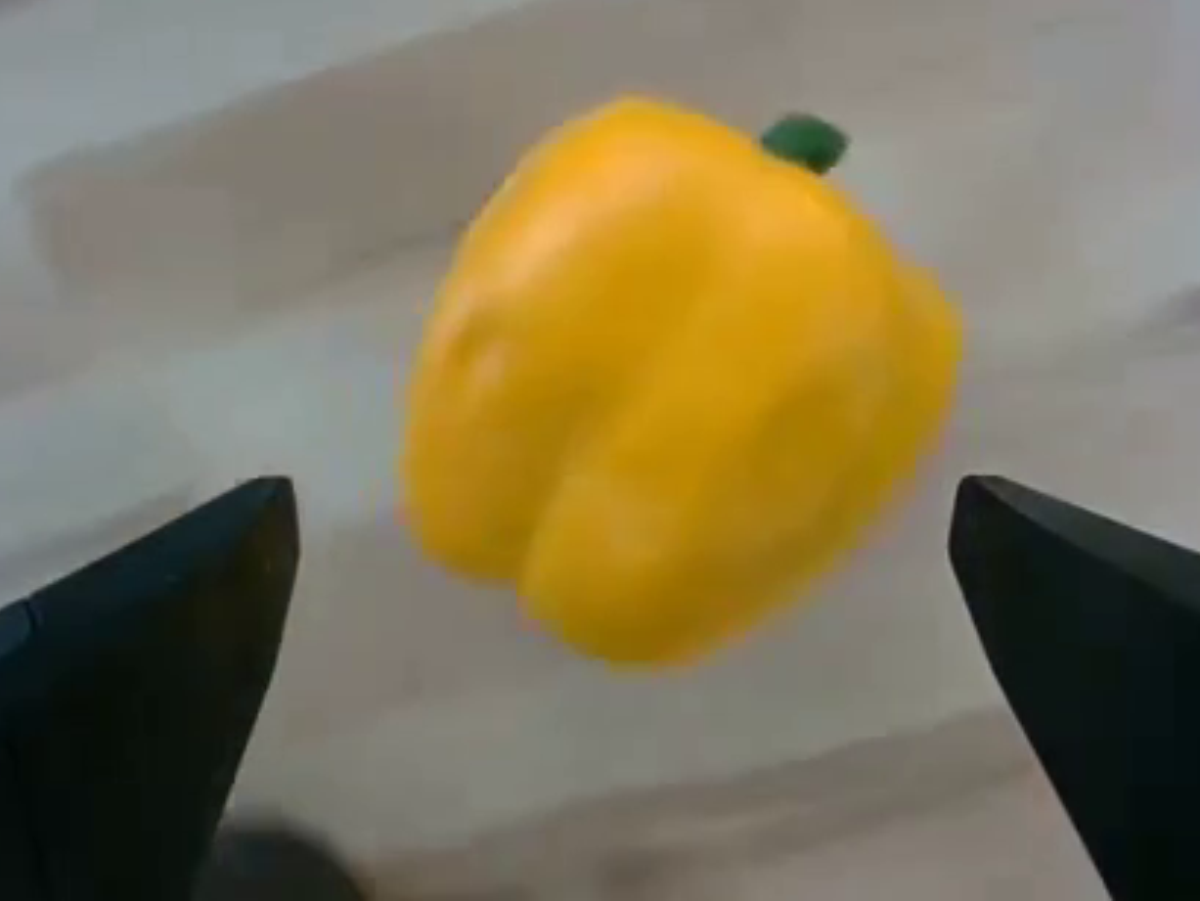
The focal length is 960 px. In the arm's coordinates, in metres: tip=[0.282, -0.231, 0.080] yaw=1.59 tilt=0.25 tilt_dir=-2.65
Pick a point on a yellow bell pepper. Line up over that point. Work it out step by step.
Yellow bell pepper: at (670, 374)
Spot straight below the gripper: (650, 518)
Offset right in the picture ~ 0.002 m
Offset up in the picture ~ 0.018 m
Picture right, in the arm's axes = (cos(yaw), sin(yaw)) = (cos(1.59), sin(1.59)) = (-0.019, 1.000)
Picture up, in the arm's axes = (-sin(yaw), cos(yaw)) = (-1.000, -0.019)
Move = offset right * picture right + offset up * picture up = 0.002 * (-0.019, 1.000) + 0.018 * (-1.000, -0.019) = (-0.018, 0.002) m
Goal = tip + move = (0.282, -0.231) + (-0.018, 0.002) = (0.264, -0.229) m
Distance to move = sqrt((-0.018)**2 + 0.002**2) = 0.018 m
Lined up to begin with (within 0.02 m)? 0.018 < 0.02, so yes
